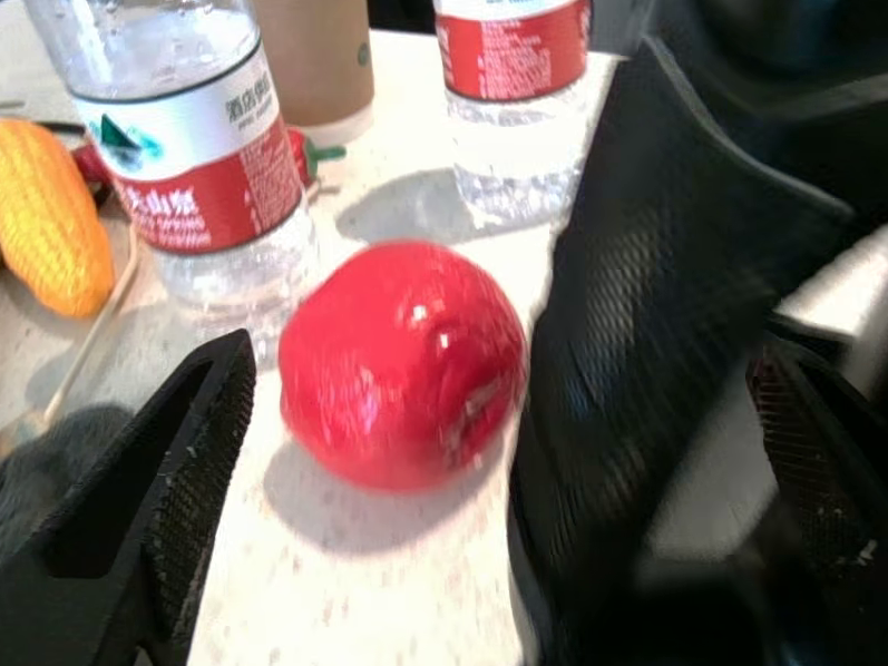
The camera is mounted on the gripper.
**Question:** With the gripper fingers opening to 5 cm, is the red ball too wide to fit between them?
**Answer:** yes

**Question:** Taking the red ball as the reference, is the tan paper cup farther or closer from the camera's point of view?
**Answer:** farther

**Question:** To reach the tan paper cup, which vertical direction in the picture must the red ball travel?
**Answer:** up

